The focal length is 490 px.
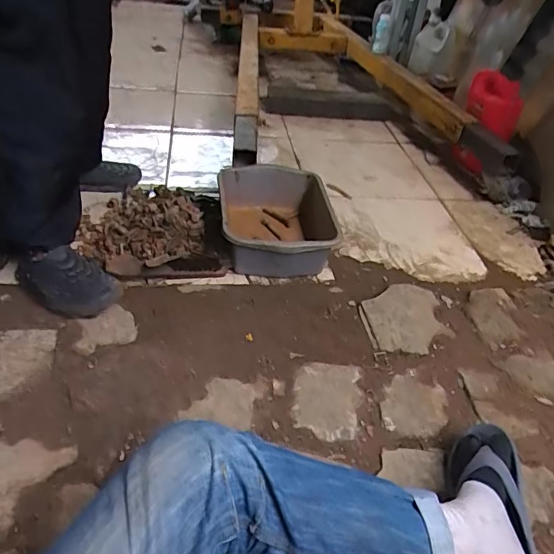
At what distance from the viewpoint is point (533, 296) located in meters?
1.124

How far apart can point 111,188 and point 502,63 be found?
52.59 inches

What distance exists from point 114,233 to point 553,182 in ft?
3.824

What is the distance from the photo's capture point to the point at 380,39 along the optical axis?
73.46 inches

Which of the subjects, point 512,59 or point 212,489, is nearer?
point 212,489

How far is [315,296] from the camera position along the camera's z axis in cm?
108.1

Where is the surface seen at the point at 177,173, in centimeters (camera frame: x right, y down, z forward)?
(-29.2, -30.4, 144.7)

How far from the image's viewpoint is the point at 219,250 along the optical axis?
3.662ft

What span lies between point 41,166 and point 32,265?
20.4cm

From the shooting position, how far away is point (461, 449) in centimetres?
74.9

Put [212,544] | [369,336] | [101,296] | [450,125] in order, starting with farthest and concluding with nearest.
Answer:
1. [450,125]
2. [369,336]
3. [101,296]
4. [212,544]

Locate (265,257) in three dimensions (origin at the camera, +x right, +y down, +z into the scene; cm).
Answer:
(-2.4, -4.2, 105.1)

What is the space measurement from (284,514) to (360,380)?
1.399 ft

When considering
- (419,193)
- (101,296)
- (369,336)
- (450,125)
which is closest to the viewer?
(101,296)

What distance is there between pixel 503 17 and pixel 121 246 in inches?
56.29

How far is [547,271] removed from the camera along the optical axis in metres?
1.205

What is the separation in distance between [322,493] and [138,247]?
2.423ft

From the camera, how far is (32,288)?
3.102 ft

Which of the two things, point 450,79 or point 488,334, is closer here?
point 488,334

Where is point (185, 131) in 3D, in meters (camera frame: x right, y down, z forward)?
(-0.302, -0.482, 1.640)

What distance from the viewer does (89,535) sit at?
0.407 metres

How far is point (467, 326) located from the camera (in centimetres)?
101.3
